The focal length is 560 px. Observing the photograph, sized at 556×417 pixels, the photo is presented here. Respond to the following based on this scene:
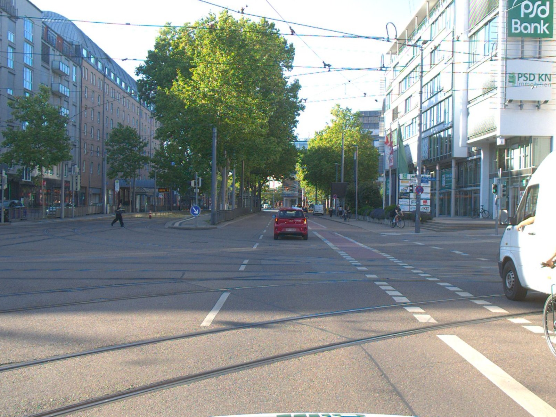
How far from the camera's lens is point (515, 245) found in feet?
32.0

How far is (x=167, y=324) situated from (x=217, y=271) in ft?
19.8

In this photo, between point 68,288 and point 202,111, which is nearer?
point 68,288

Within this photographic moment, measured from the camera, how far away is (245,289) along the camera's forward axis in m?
10.5

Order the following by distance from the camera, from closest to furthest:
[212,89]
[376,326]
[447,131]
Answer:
[376,326], [212,89], [447,131]

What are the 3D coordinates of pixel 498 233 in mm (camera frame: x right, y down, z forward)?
(13883, 1488, 35056)

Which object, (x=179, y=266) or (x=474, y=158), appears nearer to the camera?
(x=179, y=266)

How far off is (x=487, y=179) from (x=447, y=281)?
42.9 metres

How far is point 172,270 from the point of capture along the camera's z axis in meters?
13.3

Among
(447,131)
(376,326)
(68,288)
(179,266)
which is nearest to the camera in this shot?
(376,326)

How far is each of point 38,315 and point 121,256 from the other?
8841 mm

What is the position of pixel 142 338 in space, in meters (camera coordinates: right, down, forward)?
(-1.56, 1.44, 6.53)

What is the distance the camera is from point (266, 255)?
17.9 metres

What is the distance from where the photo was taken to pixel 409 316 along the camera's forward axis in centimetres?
823

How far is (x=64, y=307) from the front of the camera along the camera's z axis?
28.1 feet

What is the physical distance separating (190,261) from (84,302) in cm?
670

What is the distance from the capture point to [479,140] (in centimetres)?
4965

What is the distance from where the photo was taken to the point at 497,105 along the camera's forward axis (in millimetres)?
43763

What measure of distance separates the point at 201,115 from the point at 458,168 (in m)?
31.1

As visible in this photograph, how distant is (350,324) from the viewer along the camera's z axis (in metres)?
7.51

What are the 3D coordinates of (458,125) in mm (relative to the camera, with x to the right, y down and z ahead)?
(18757, -8153, 57716)

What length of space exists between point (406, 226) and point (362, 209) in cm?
1994
